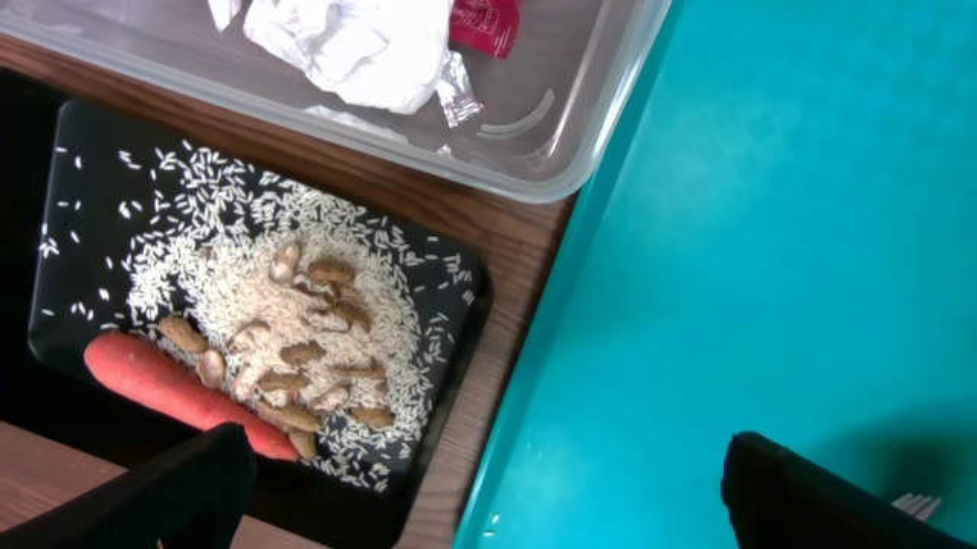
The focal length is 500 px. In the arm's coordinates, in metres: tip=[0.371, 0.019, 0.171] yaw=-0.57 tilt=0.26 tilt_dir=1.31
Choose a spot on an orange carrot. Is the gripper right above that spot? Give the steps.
Orange carrot: at (130, 366)
Going straight down, the gripper lands at: (516, 271)
Gap right in the picture ≈ -0.217 m
Gap up in the picture ≈ -0.057 m
Picture right, in the arm's axes = (cos(yaw), sin(yaw)) = (cos(-0.57), sin(-0.57)) = (0.842, -0.540)
Picture up, in the arm's axes = (-sin(yaw), cos(yaw)) = (0.540, 0.842)
Move = gap right * picture right + gap up * picture up = -0.217 * (0.842, -0.540) + (-0.057) * (0.540, 0.842) = (-0.213, 0.069) m
Target = tip + move = (0.371, 0.019) + (-0.213, 0.069) = (0.158, 0.088) m
Distance to move = sqrt((-0.213)^2 + 0.069^2) = 0.224 m
Lined up (within 0.02 m)? 0.224 >= 0.02, so no
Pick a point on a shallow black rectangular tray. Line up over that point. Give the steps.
Shallow black rectangular tray: at (55, 403)
Going straight down, the gripper lands at: (516, 271)
Gap right in the picture ≈ -0.278 m
Gap up in the picture ≈ -0.087 m
Picture right, in the arm's axes = (cos(yaw), sin(yaw)) = (cos(-0.57), sin(-0.57)) = (0.842, -0.540)
Picture up, in the arm's axes = (-sin(yaw), cos(yaw)) = (0.540, 0.842)
Move = gap right * picture right + gap up * picture up = -0.278 * (0.842, -0.540) + (-0.087) * (0.540, 0.842) = (-0.281, 0.077) m
Target = tip + move = (0.371, 0.019) + (-0.281, 0.077) = (0.090, 0.096) m
Distance to move = sqrt((-0.281)^2 + 0.077^2) = 0.291 m
Already lined up (within 0.02 m)? 0.291 >= 0.02, so no
